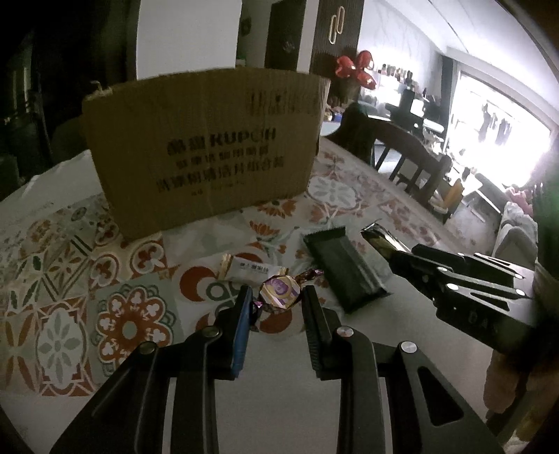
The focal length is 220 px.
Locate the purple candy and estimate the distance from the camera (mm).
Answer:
(280,291), 118 mm

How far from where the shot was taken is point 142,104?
0.368 ft

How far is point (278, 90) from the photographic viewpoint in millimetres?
158

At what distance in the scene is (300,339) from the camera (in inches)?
5.70

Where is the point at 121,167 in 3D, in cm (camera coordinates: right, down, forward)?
(-12.8, -5.7, 13.5)

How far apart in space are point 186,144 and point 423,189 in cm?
47.7

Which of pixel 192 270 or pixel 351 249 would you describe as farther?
pixel 351 249

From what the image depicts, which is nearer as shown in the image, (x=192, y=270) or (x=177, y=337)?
(x=177, y=337)

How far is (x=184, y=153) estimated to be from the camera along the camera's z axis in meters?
0.16

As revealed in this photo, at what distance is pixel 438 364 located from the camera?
0.412 feet

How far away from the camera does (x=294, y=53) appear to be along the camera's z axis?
6.484ft

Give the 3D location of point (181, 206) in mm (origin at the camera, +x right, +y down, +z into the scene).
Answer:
(-94, -31, 197)

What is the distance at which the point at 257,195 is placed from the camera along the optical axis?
0.24 metres

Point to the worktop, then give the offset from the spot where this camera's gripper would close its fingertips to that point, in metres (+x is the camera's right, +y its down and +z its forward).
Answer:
(279, 384), offset (0.002, 0.064, -0.011)

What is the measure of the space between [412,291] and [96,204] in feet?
1.37

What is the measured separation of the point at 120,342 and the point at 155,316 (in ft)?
0.13

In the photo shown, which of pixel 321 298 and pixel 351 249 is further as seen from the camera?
pixel 351 249

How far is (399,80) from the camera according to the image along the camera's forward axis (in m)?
2.24
